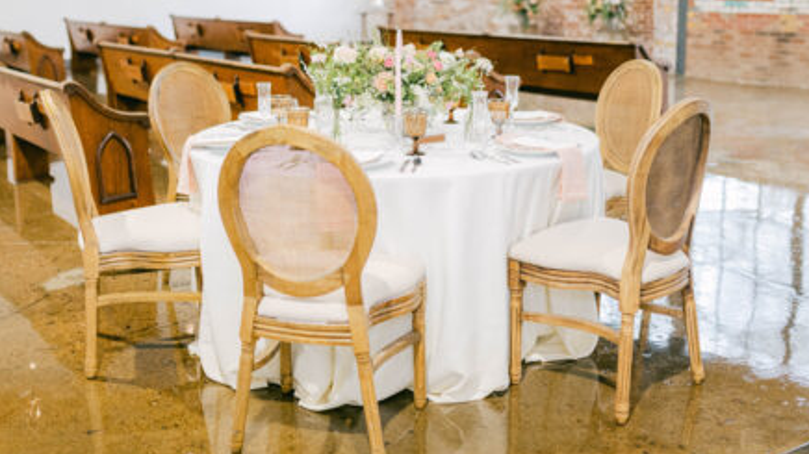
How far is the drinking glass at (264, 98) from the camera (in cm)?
324.2
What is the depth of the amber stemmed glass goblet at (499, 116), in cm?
300.2
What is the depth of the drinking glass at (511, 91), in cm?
318.0
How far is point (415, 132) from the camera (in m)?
2.75
